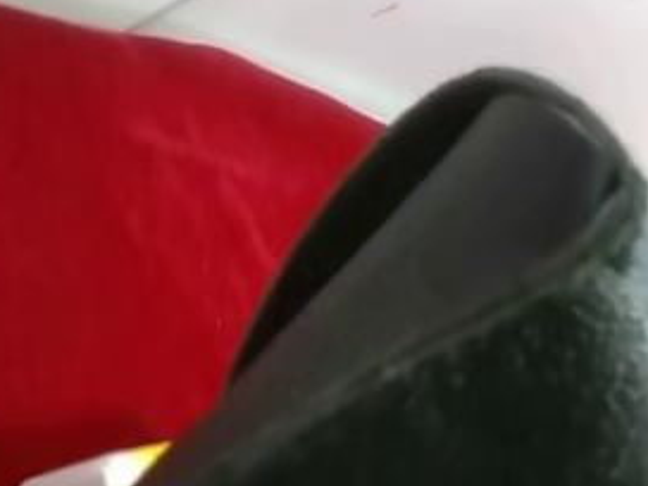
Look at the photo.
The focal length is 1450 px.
Work out which of the spot at (65,177) and the spot at (377,10) is closer to the camera. Answer in JSON.
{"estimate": "spot at (65,177)"}
Work out which of the spot at (239,475) and the spot at (258,44) is closer to the camera. Answer in JSON.
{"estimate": "spot at (239,475)"}
Work out which of the spot at (86,472) and the spot at (508,379) is closer to the camera. Answer in JSON.
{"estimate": "spot at (508,379)"}
